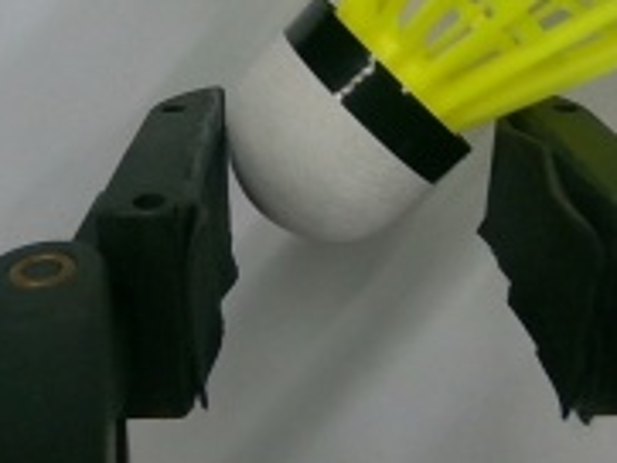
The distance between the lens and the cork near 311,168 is 8.0 cm.
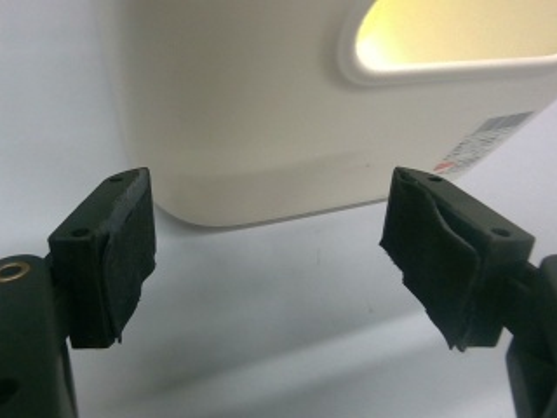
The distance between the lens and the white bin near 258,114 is 9.4 cm.
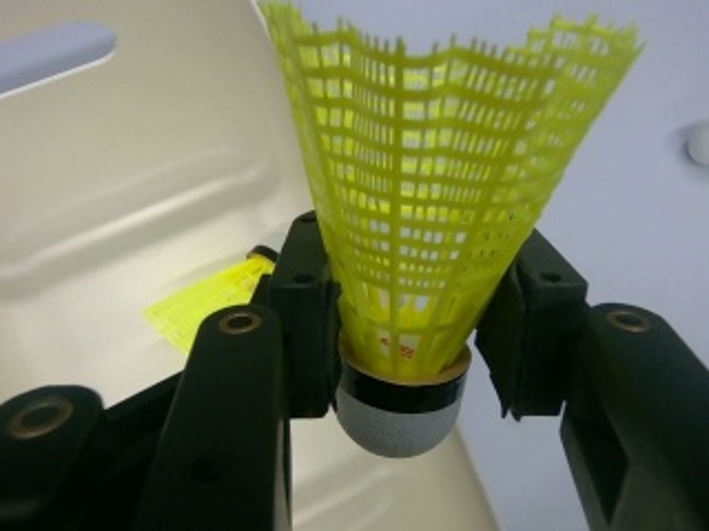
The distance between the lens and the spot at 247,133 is 26.7 cm.
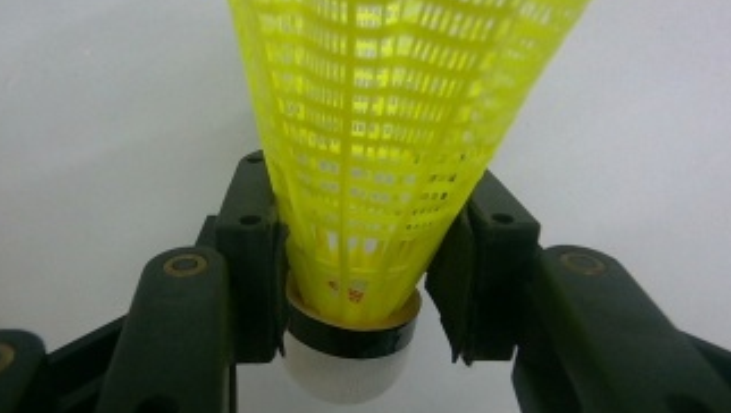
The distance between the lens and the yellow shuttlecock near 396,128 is 6.6 cm.
